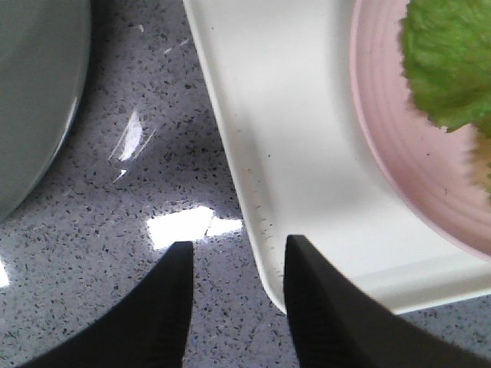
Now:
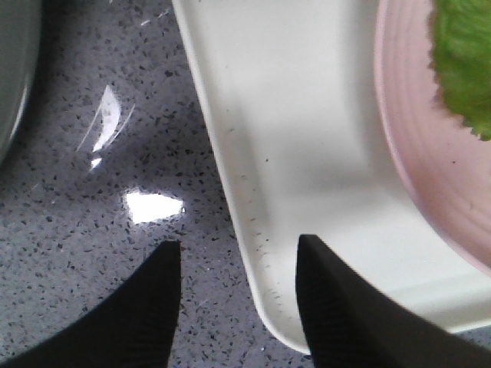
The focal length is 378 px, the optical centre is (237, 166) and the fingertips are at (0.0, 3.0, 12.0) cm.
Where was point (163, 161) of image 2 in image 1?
[182, 158]
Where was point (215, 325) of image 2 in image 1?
[228, 302]
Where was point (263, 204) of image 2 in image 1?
[267, 193]
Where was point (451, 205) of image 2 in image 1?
[428, 191]
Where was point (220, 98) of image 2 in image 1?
[229, 105]
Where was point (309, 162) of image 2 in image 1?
[305, 157]
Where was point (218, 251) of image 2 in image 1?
[229, 236]
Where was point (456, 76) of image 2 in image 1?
[424, 81]
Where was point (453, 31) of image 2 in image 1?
[419, 45]
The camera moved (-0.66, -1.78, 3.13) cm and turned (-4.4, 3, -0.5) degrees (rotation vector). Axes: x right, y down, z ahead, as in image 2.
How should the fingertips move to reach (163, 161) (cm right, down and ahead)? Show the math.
Same point in image 1: (182, 158)
Lens distortion: small
With the camera's turn undone = (182, 158) rotated by (4.4, -3, 0.5) degrees = (162, 128)
Parallax in y = 128 - 161 = -33 px
Pixels from centre = 128 - 166 = -38 px
Depth = (focal length · move down - pixels from centre · move ahead) / parallax = (378 · (-1.78) - (-38) · 3.13) / (-33) = (-672.84 - (-118.94)) / (-33) = -553.9 / (-33) = 16.8 cm
Right of the camera = (x - centre x) · depth / focal length = (163 - 237) · 16.8 / 378 = -3.3 cm
Down from the camera = (y - centre y) · depth / focal length = (161 - 166) · 16.8 / 378 = -0.2 cm
Offset = (right, down, depth) - fingertips = (-3.3, -0.2, 16.8) - (0.0, 3.0, 12.0) = (-3.3, -3.2, 4.8) cm
Between the fingers? no
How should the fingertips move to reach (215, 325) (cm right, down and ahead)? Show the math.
Same point in image 1: (228, 302)
Lens distortion: small
With the camera's turn undone = (228, 302) rotated by (4.4, -3, 0.5) degrees = (208, 270)
Parallax in y = 270 - 325 = -55 px
Pixels from centre = 270 - 166 = 104 px
Depth = (focal length · move down - pixels from centre · move ahead) / parallax = (378 · (-1.78) - 104 · 3.13) / (-55) = (-672.84 - 325.52) / (-55) = -998.36 / (-55) = 18.2 cm
Right of the camera = (x - centre x) · depth / focal length = (215 - 237) · 18.2 / 378 = -1.1 cm
Down from the camera = (y - centre y) · depth / focal length = (325 - 166) · 18.2 / 378 = 7.7 cm
Offset = (right, down, depth) - fingertips = (-1.1, 7.7, 18.2) - (0.0, 3.0, 12.0) = (-1.1, 4.7, 6.2) cm
Between the fingers? no
